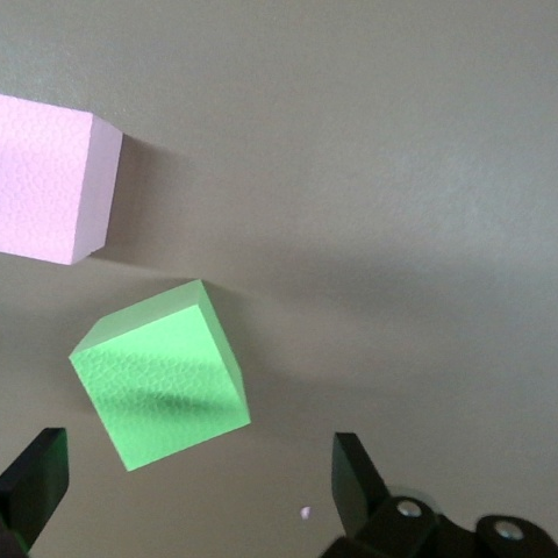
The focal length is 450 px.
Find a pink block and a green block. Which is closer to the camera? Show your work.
Pink block: pixel (16, 174), depth ≈ 17.3 cm
Green block: pixel (162, 373), depth ≈ 19.4 cm
Compare the depths: 17.3 < 19.4
Closer to the camera: pink block
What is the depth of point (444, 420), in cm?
27.2
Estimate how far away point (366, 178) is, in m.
0.241
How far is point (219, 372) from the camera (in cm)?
19.5
